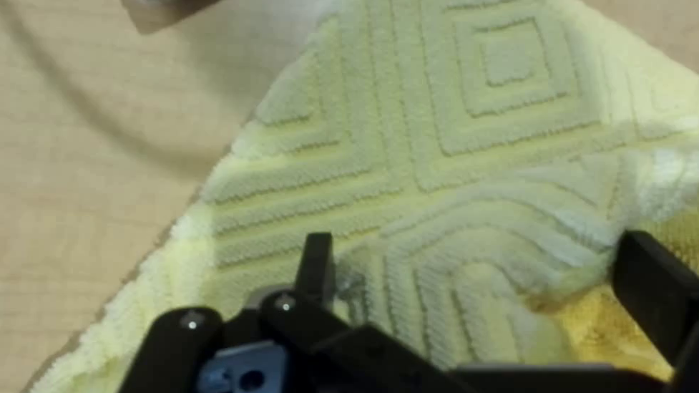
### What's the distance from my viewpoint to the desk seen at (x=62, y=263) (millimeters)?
173 mm.

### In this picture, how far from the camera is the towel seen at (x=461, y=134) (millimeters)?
167 mm.

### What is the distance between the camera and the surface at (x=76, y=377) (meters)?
0.159 m.

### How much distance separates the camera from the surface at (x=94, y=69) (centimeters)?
17.9 cm.

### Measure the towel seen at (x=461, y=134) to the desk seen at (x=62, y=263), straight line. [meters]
0.134 m.

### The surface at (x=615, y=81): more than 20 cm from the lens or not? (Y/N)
N.

